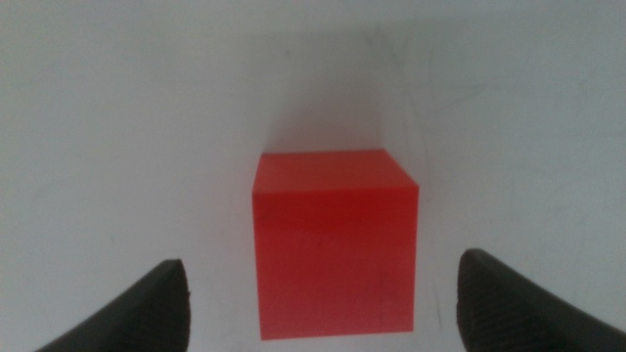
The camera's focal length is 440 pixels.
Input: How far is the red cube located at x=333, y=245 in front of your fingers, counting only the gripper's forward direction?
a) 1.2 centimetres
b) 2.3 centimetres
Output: a) 1.2 centimetres
